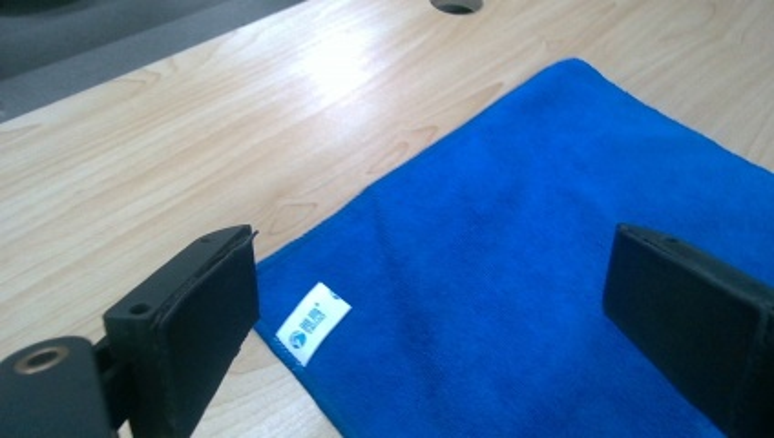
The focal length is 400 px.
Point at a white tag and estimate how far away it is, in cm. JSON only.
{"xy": [318, 314], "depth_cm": 19.2}
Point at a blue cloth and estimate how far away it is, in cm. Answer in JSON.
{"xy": [473, 351], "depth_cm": 18.4}
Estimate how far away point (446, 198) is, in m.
0.234
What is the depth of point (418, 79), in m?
0.296
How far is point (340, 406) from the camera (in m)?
0.171
